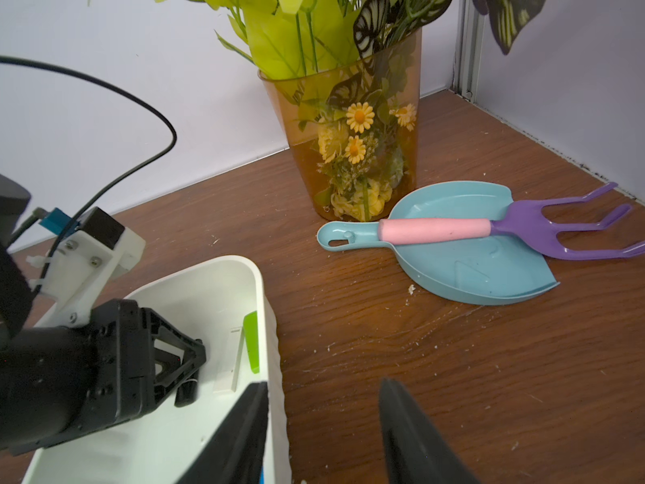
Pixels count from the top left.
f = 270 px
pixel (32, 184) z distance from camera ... 497mm
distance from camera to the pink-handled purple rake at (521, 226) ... 264mm
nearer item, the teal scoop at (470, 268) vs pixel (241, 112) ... the teal scoop at (470, 268)
